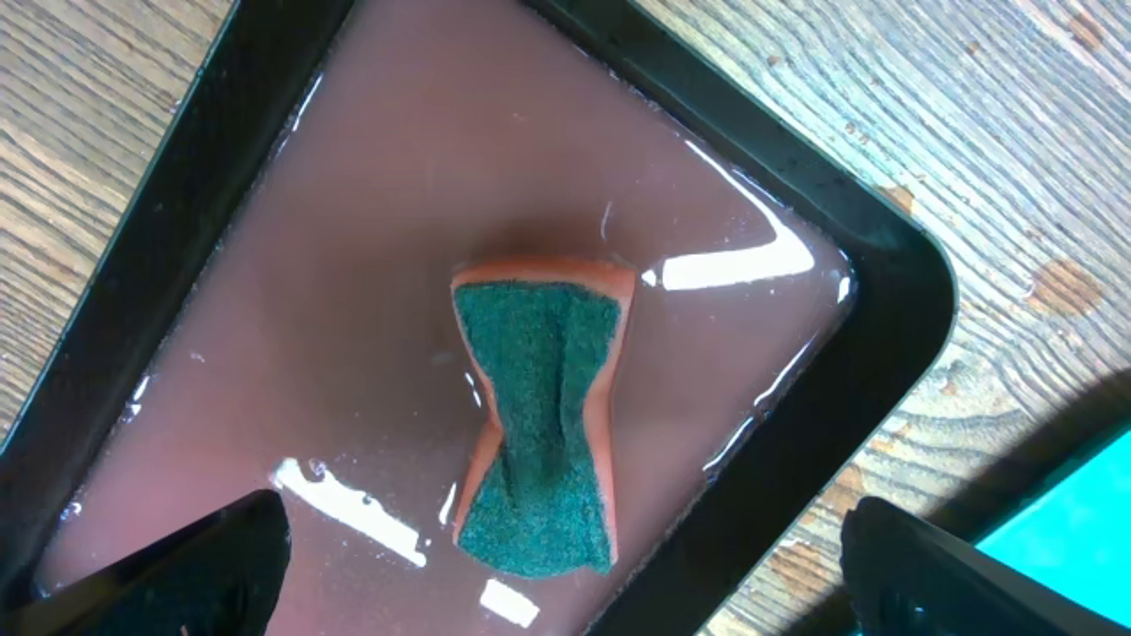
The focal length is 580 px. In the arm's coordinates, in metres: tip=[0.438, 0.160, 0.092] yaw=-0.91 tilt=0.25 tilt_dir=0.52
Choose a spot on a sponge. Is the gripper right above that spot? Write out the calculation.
Sponge: at (538, 424)
Going straight down, the gripper lands at: (556, 391)
Error right in the image ≈ -0.006 m
Error up in the image ≈ -0.011 m
Image right, in the arm's axes = (cos(yaw), sin(yaw)) = (cos(-0.91), sin(-0.91)) = (0.614, -0.790)
Image up, in the arm's axes = (-sin(yaw), cos(yaw)) = (0.790, 0.614)
Move = error right × image right + error up × image up = -0.006 × (0.614, -0.790) + (-0.011) × (0.790, 0.614) = (-0.012, -0.002) m
Target = tip + move = (0.438, 0.160) + (-0.012, -0.002) = (0.426, 0.158) m
Distance to move = √((-0.012)² + (-0.002)²) = 0.012 m
Lined up (within 0.02 m)? 0.012 < 0.02, so yes
